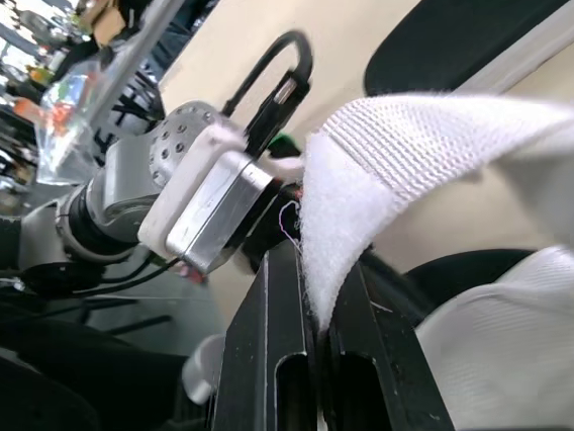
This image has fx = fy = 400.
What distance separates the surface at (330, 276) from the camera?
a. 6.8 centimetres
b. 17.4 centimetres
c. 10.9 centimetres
a. 6.8 centimetres
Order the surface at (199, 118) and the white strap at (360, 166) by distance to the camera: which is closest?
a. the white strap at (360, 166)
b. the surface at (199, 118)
a. the white strap at (360, 166)
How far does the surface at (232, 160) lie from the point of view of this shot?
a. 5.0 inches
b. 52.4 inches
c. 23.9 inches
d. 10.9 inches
a. 5.0 inches
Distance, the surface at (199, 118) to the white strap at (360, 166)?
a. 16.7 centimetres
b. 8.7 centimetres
a. 16.7 centimetres
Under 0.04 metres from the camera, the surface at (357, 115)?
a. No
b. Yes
a. No
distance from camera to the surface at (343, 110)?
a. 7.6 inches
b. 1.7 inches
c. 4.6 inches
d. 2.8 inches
d. 2.8 inches
